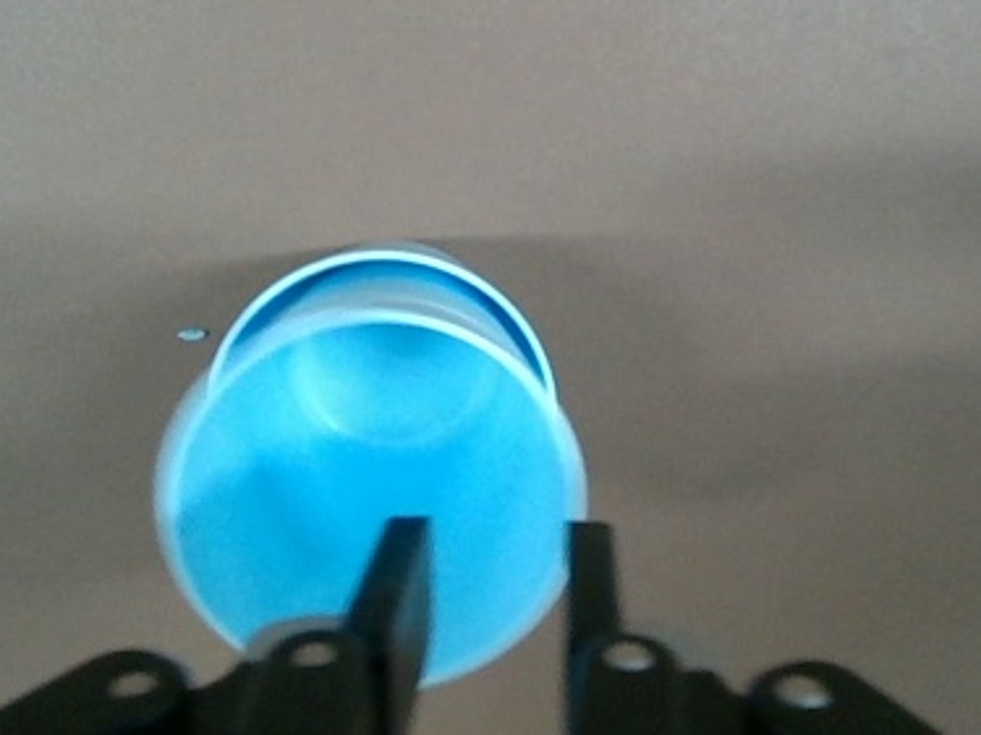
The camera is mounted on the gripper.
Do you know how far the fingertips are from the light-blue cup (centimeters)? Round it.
approximately 13 cm
